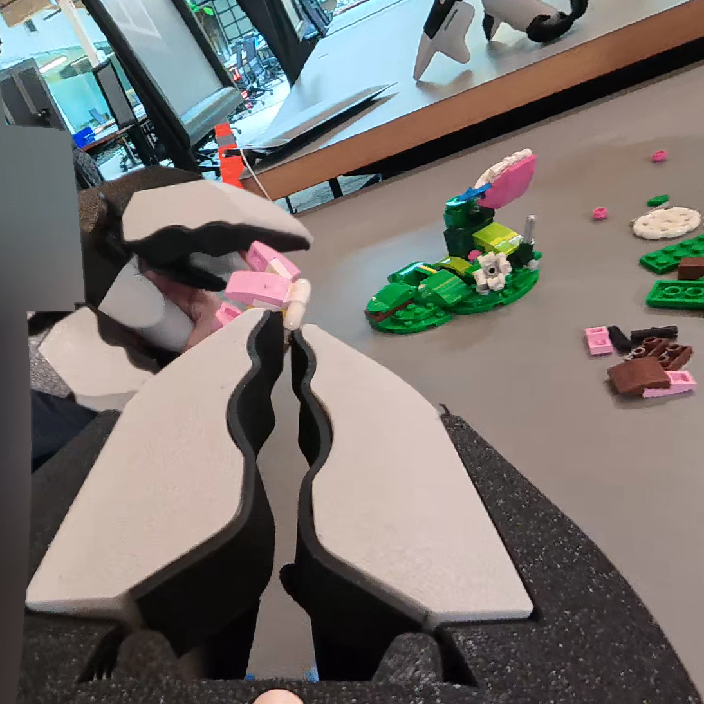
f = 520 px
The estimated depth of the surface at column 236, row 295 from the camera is 139 mm.
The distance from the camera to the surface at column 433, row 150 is 569 mm.
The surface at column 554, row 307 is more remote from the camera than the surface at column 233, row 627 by 98 mm.
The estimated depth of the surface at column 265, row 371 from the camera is 109 mm.
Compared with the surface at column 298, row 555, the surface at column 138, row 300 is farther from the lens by 137 mm.
